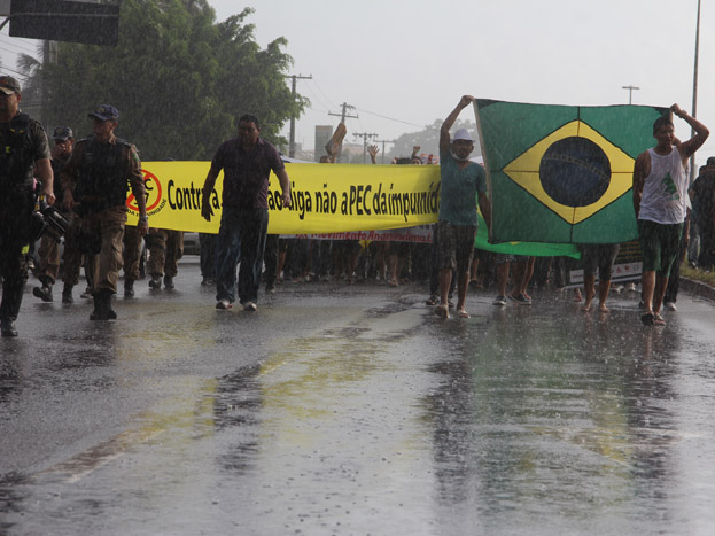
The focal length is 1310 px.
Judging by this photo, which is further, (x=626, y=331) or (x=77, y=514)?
(x=626, y=331)

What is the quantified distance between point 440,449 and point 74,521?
1.81 meters

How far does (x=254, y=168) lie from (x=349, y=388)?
6000 millimetres

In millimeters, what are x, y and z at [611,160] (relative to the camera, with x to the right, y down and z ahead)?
(2834, -1206, 14598)

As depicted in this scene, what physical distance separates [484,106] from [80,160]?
4.87m

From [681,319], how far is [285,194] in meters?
4.25

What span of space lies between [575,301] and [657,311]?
3.54m

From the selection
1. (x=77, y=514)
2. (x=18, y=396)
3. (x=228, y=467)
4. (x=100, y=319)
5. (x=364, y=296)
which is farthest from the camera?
(x=364, y=296)

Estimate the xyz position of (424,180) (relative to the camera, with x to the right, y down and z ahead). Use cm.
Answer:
(94, -123, 1843)

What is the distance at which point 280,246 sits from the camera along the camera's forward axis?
65.3 feet

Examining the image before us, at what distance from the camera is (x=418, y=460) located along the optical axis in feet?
16.9

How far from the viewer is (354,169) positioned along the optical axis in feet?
61.8

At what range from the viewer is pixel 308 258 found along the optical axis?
2073 cm

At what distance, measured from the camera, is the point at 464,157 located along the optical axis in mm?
12707

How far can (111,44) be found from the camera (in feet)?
128

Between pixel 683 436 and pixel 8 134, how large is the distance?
5614mm

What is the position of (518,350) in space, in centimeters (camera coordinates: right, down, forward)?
(118, 61, 960)

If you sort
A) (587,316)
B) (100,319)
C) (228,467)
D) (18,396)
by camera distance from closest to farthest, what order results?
1. (228,467)
2. (18,396)
3. (100,319)
4. (587,316)

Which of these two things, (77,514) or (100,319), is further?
(100,319)

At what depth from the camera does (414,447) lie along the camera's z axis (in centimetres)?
546

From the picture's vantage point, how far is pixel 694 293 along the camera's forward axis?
63.3ft

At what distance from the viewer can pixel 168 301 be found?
46.9 ft
